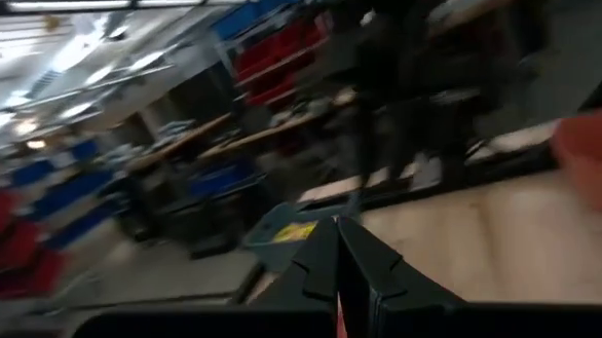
(1) Compare the spot at <160, 288> with the spot at <62, 85>: which one is closer to the camera?
Solution: The spot at <160, 288> is nearer.
(2) What's the z-distance of the spot at <63, 86> from the camera?
Solution: Approximately 16.0 ft.
(3) Compute the depth difference, the spot at <180, 181> minus the spot at <442, 15>.
Solution: My estimate is 4.3 ft.
(4) Give me the depth of the spot at <570, 287>.
Solution: Close to 1.1 ft.
(5) what is distance of the spot at <251, 8> to the camera
Solution: The camera is 12.0 ft from the spot at <251, 8>.
(6) Measure the spot at <180, 181> to the spot at <62, 85>, straight line.
Solution: Just about 9.8 ft.
